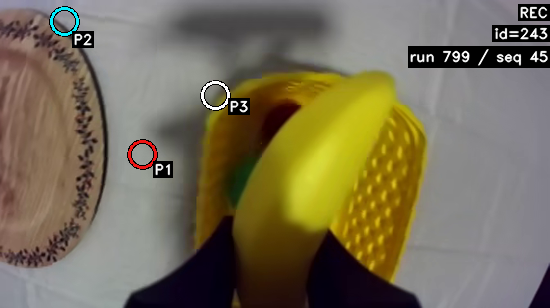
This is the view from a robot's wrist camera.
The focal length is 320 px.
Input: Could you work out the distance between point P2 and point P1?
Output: It's about 17.1 cm.
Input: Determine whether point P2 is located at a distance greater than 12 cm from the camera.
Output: yes
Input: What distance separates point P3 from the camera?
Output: Looks like 30.1 cm.
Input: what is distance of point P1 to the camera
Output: About 29.8 cm.
